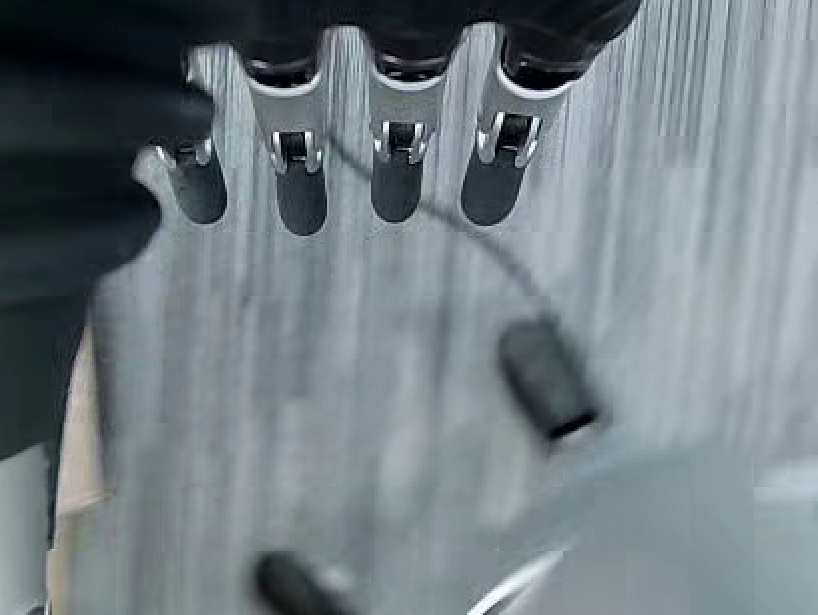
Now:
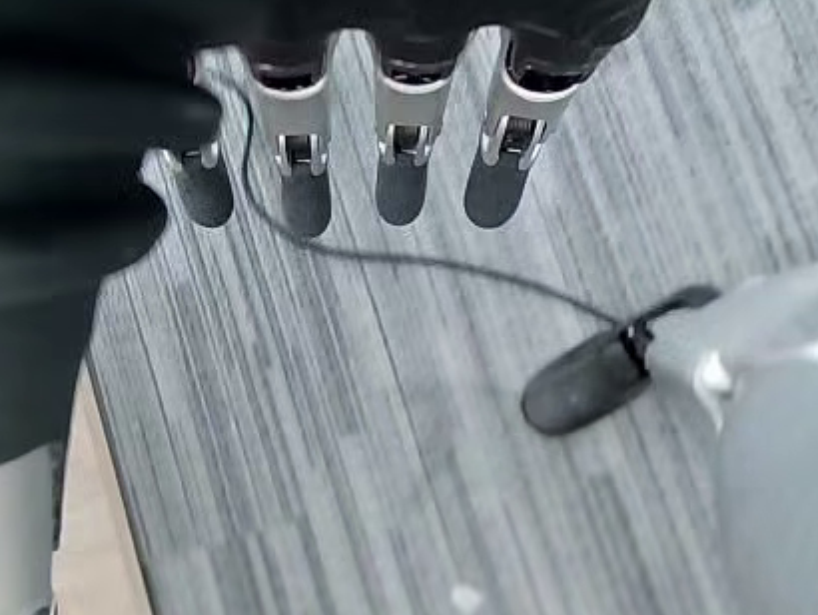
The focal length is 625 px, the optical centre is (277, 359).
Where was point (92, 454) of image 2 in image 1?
hidden
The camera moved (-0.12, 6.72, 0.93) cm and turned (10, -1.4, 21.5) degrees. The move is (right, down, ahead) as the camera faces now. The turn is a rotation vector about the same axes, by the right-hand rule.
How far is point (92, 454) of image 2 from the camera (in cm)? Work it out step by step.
Same point in image 1: hidden, so can't triangulate
Depth by eye ≈ 68.3 cm
